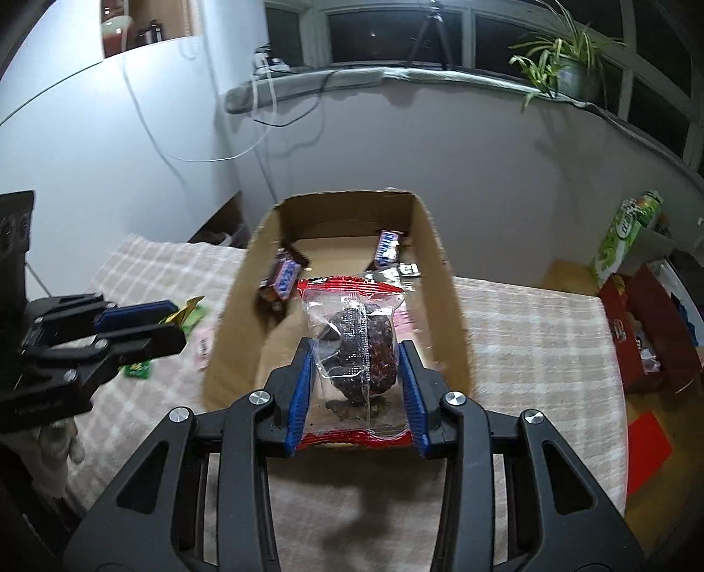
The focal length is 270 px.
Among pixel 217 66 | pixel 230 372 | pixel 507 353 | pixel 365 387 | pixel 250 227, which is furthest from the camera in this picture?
pixel 250 227

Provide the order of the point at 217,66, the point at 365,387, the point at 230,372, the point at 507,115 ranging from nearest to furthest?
the point at 365,387 < the point at 230,372 < the point at 507,115 < the point at 217,66

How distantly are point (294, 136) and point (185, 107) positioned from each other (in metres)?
0.293

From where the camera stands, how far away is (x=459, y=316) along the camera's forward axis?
172 millimetres

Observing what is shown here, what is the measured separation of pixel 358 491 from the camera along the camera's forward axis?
0.144 meters

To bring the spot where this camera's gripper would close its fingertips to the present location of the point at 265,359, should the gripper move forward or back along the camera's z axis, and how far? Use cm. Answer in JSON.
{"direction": "forward", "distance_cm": 9.1}

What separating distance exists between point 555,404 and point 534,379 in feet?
0.105

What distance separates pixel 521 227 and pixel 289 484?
0.691m

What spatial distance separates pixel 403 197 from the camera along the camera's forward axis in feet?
0.956

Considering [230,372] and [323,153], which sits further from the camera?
[323,153]

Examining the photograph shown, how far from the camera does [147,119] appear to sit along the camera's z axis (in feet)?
1.217

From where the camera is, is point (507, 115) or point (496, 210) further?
point (496, 210)

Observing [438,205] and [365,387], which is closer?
[365,387]

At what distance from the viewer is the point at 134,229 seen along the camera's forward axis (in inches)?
16.63

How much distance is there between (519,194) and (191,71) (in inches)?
33.22

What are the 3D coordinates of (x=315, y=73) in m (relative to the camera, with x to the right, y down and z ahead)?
(-0.082, -0.444, 0.463)

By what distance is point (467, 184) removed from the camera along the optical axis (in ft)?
1.816

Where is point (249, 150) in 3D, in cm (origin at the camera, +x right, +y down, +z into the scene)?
(-28.5, -34.7, 64.4)

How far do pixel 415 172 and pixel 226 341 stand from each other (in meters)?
0.543

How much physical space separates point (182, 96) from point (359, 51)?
91.1cm

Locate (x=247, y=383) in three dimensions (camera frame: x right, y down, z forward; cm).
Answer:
(-8.3, 8.3, 19.1)

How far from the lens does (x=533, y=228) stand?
568mm

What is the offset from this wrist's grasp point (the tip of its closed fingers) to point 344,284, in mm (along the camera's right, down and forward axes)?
(-5, -33, 1)

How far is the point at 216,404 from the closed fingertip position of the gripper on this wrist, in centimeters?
10.1

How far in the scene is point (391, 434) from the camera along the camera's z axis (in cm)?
9.6

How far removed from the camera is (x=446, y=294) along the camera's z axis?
19.8cm

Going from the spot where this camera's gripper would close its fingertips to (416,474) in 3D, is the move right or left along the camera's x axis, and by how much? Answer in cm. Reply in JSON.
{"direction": "right", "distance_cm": 4.2}
